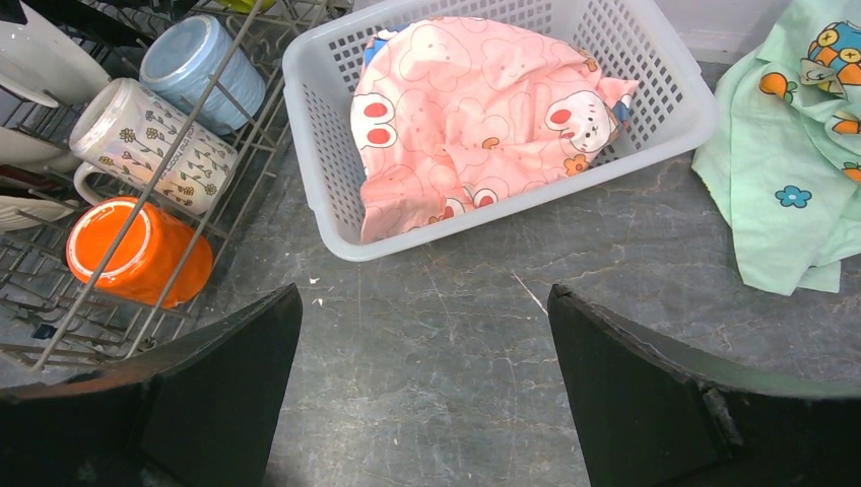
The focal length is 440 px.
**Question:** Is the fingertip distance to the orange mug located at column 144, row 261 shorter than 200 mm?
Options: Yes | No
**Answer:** No

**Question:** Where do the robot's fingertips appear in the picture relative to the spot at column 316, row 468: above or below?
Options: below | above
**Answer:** above

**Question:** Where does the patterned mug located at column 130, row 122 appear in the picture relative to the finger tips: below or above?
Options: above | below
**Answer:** above

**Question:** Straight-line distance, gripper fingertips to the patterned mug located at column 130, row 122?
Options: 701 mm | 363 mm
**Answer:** 363 mm

